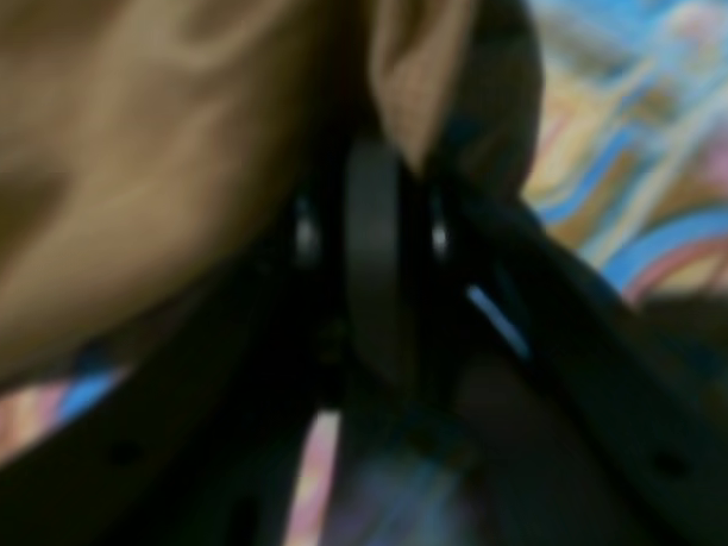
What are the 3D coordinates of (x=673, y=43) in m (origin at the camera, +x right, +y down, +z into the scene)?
(0.050, -0.037, 0.100)

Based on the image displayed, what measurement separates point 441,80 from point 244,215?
0.039m

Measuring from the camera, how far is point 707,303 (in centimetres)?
9.7

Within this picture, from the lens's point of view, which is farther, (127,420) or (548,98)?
(548,98)

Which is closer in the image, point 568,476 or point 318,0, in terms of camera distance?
point 568,476

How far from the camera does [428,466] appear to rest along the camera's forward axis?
10.6 cm

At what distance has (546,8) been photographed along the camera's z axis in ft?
0.345

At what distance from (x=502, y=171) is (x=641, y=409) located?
5.1 cm

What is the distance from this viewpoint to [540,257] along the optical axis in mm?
82

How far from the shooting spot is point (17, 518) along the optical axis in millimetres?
53

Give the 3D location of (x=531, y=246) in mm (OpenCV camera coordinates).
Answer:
(22, -4, 84)

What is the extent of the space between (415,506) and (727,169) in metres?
0.072

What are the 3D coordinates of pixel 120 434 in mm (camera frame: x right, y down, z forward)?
(-22, 15, 62)

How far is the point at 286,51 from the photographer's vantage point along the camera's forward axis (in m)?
0.106

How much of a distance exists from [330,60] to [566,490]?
77 mm

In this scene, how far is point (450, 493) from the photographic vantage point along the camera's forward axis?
105 millimetres

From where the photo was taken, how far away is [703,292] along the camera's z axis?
0.097 metres

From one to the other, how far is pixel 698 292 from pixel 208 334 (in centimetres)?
7.2

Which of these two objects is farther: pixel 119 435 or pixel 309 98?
pixel 309 98

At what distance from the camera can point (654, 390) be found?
65mm

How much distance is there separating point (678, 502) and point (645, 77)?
0.072 meters
